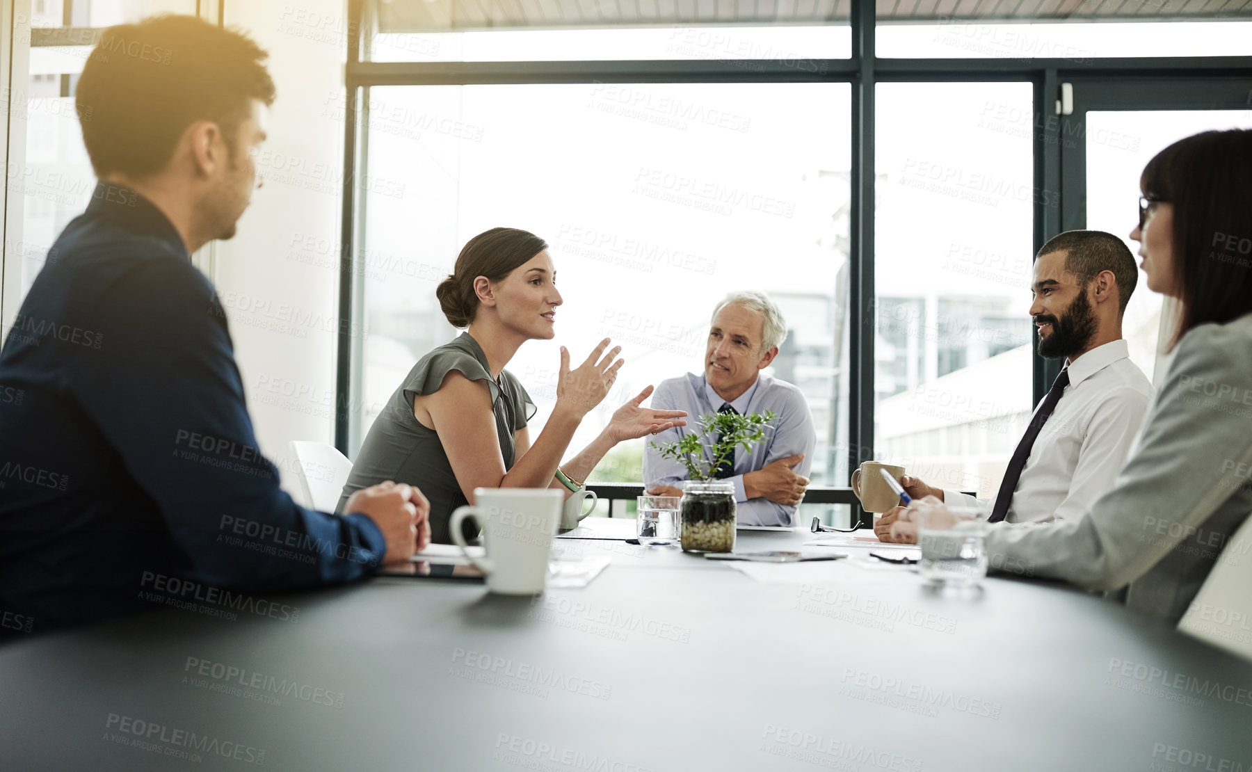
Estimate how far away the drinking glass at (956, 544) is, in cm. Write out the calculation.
Endpoints: (941, 503), (941, 587)
True size ≈ 11.5 cm
Size in pixels = 587 − 503 = 84 px
Focal length ≈ 850 px
Depth = focal length × true size / size in pixels = 850 × 11.5 / 84 = 116.4 cm
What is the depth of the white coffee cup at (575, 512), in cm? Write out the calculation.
Endpoints: (559, 531), (596, 495)
True size ≈ 12.3 cm
Size in pixels = √((596 − 559)² + (531 − 495)²) = 52 px
Depth = focal length × true size / size in pixels = 850 × 12.3 / 52 = 201.1 cm
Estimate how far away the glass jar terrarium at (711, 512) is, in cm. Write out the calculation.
Endpoints: (707, 482), (707, 552)
True size ≈ 12.5 cm
Size in pixels = 552 − 482 = 70 px
Depth = focal length × true size / size in pixels = 850 × 12.5 / 70 = 151.8 cm
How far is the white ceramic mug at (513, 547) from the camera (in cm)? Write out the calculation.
Endpoints: (449, 526), (558, 526)
True size ≈ 12.4 cm
Size in pixels = 558 − 449 = 109 px
Depth = focal length × true size / size in pixels = 850 × 12.4 / 109 = 96.7 cm
